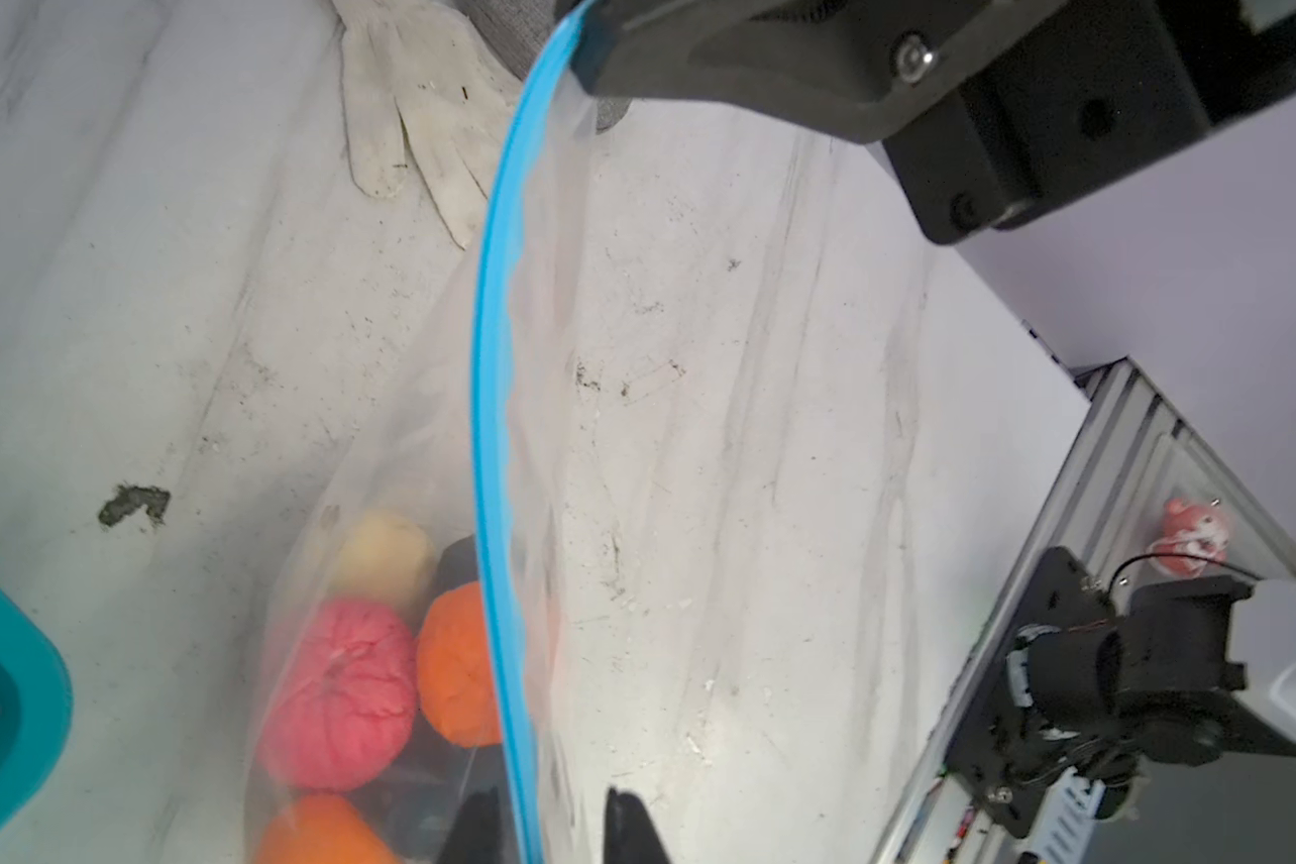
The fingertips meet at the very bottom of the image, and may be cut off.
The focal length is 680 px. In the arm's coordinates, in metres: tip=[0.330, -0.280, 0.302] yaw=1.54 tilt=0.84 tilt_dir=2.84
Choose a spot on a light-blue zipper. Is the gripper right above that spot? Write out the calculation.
Light-blue zipper: pixel (488, 397)
Going straight down, the gripper lands at: (393, 742)
Error right in the image ≈ -0.017 m (measured parallel to the ground, though from here the point appears right of the landing spot)
Error up in the image ≈ 0.049 m
Image right, in the arm's axes = (cos(yaw), sin(yaw)) = (cos(1.54), sin(1.54)) = (0.031, 1.000)
Image up, in the arm's axes = (-sin(yaw), cos(yaw)) = (-1.000, 0.031)
Move = error right × image right + error up × image up = -0.017 × (0.031, 1.000) + 0.049 × (-1.000, 0.031) = (-0.050, -0.015) m
Goal = tip + move = (0.330, -0.280) + (-0.050, -0.015) = (0.280, -0.295) m
Length of the move = √((-0.050)² + (-0.015)²) = 0.052 m
Lined up (within 0.02 m)? 0.052 ≥ 0.02, so no
